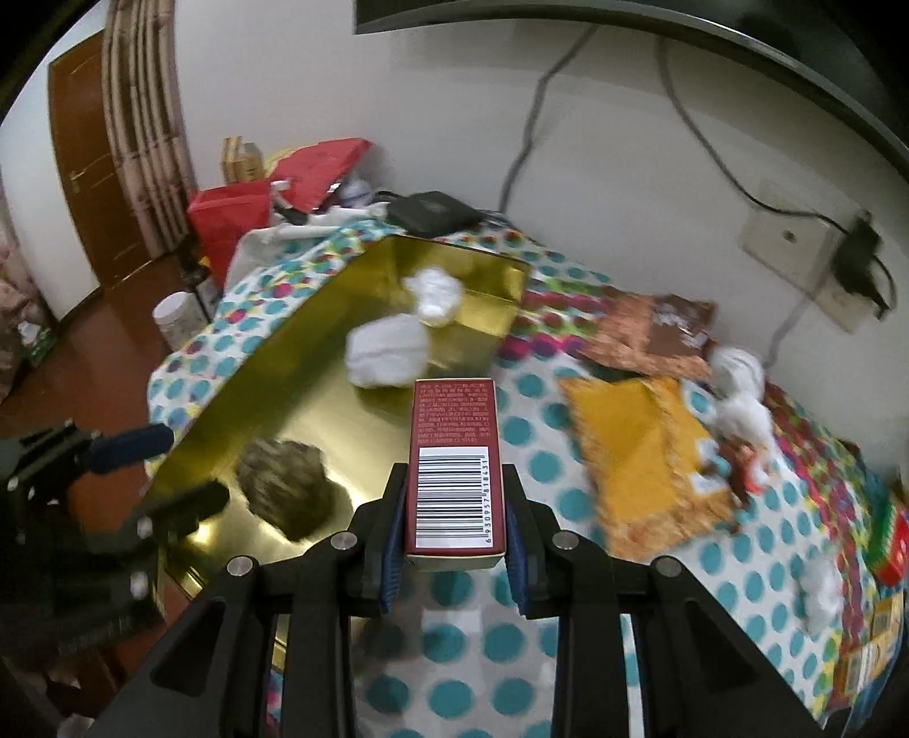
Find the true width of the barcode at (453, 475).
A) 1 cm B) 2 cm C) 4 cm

B)

